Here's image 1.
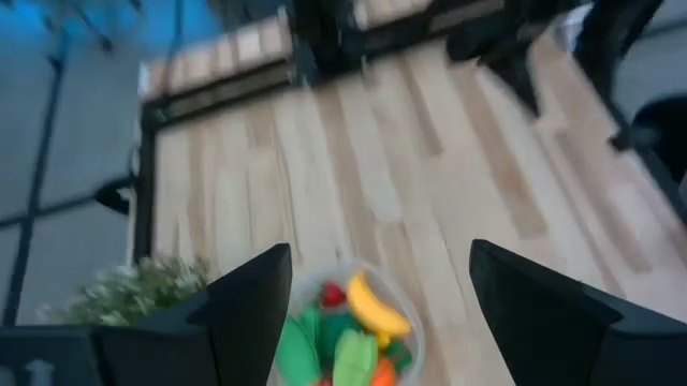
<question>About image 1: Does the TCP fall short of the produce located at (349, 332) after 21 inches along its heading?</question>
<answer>Nope.</answer>
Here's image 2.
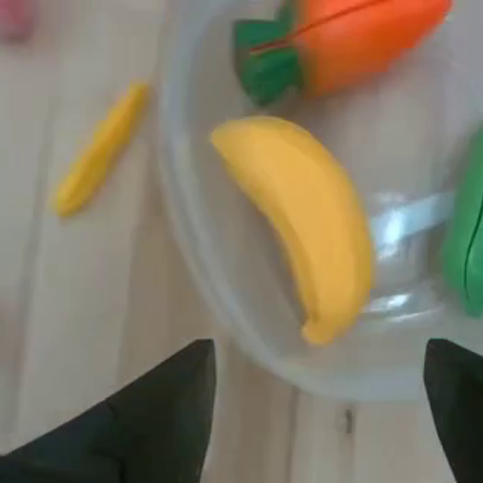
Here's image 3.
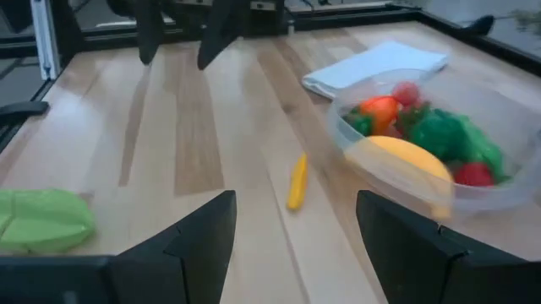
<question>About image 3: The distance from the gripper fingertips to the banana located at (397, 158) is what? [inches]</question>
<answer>5.3 inches.</answer>
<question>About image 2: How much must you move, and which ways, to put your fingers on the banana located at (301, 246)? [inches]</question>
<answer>Left 0.0 inches / up 0.1 inches / forward 3.1 inches.</answer>
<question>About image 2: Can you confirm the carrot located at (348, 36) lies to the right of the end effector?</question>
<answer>Yep.</answer>
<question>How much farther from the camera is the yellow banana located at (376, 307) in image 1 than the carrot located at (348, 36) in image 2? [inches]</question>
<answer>9.6 inches.</answer>
